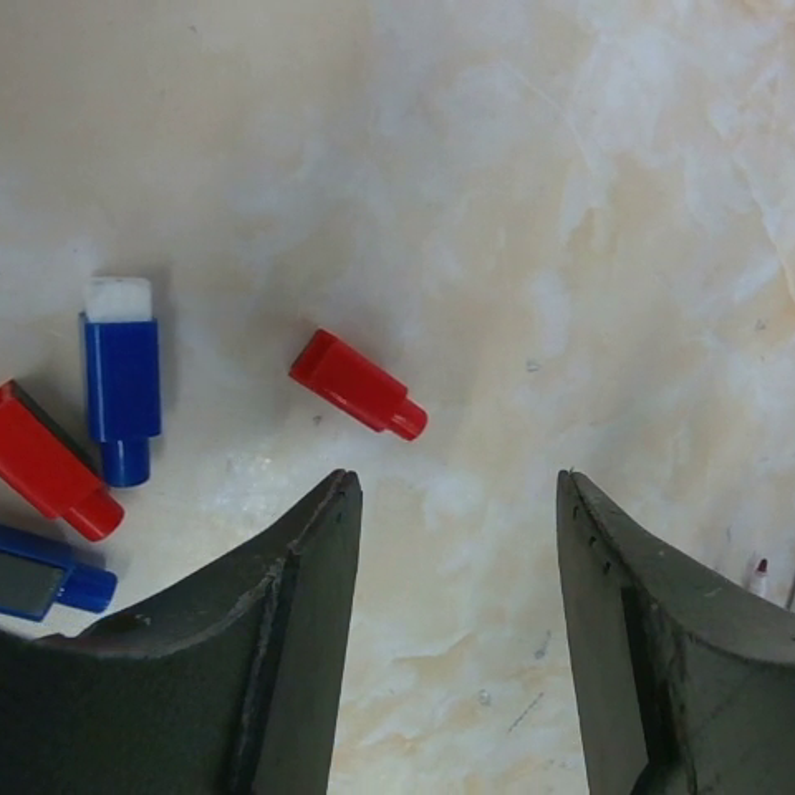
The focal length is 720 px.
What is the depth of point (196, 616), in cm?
7.6
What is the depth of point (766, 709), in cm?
5.0
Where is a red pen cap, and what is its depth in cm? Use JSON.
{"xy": [4, 429], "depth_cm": 12.6}
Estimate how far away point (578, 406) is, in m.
0.216
